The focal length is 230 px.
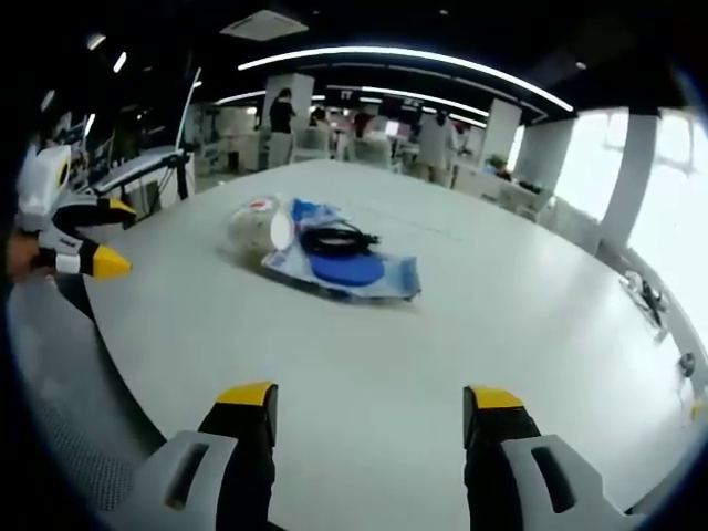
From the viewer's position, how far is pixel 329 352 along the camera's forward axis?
0.740 feet

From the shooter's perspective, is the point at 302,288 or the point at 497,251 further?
the point at 497,251

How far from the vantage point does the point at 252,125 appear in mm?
3670

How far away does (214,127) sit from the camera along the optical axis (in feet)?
10.713

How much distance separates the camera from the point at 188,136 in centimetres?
301.8

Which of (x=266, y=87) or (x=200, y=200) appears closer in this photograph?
(x=200, y=200)

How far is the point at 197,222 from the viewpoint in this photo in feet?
1.316

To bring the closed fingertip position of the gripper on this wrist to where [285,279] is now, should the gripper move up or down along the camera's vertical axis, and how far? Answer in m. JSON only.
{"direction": "up", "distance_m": 0.051}

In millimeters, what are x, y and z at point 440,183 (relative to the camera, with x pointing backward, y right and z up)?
(-2652, 936, 1160)

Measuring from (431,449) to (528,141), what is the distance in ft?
21.849

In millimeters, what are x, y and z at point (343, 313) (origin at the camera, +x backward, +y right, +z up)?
(-273, -26, -44)

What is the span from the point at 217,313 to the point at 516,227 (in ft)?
3.031

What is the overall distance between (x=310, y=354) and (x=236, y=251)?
22.8 centimetres

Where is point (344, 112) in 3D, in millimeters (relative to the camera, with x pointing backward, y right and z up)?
(-2878, -314, 2456)

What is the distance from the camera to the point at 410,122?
267.0cm

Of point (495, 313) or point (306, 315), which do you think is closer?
point (306, 315)

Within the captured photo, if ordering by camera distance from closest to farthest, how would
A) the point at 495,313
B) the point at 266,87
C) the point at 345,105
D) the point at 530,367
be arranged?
the point at 530,367
the point at 495,313
the point at 345,105
the point at 266,87

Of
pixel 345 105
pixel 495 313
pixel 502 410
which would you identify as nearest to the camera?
pixel 502 410

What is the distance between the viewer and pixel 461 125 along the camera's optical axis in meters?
4.355

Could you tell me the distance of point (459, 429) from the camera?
16.9cm

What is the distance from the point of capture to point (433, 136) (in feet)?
7.546

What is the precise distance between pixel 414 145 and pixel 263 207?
115.01 inches

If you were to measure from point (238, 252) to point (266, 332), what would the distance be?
176mm

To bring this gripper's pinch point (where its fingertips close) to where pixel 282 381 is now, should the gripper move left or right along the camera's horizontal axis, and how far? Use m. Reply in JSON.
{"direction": "left", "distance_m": 0.087}

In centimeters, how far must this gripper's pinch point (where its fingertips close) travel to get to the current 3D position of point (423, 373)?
11.3

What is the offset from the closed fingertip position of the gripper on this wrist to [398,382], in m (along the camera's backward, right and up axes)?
(-0.081, 0.021, -0.047)

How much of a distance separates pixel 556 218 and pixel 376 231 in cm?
148.6
